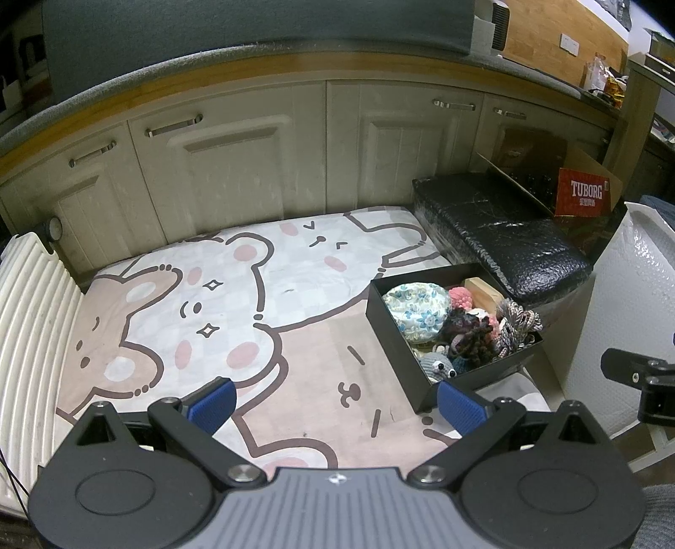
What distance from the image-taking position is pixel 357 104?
0.483 m

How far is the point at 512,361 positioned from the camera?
0.364 m

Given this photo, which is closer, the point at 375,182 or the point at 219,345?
the point at 219,345

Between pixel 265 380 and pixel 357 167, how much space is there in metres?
0.445

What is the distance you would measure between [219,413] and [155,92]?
1.600ft

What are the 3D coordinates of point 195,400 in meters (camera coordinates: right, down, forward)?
(-0.053, 0.034, 0.106)

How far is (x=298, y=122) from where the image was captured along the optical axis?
1.592 feet

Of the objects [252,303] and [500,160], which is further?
[500,160]

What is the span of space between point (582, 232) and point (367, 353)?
656mm

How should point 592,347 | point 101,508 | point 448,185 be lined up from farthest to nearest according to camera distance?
1. point 448,185
2. point 592,347
3. point 101,508

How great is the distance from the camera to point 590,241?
2.104ft

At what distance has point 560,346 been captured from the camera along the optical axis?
56.8 cm

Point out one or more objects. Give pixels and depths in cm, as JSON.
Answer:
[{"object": "cartoon blanket", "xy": [295, 295], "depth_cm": 50.1}]

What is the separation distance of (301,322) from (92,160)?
48.6 cm

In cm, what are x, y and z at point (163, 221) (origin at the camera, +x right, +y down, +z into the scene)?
(-34.9, -17.5, 54.7)

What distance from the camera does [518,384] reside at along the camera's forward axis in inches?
15.44

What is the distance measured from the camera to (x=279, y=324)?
18.12 inches

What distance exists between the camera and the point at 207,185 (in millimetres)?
526
